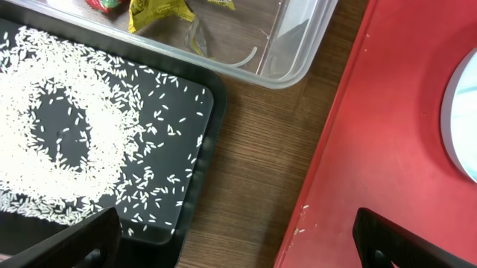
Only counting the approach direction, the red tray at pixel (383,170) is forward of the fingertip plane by 147 mm.
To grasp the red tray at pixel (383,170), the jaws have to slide right.
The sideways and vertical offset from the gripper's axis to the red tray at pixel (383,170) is 157 mm to the right and 77 mm down.
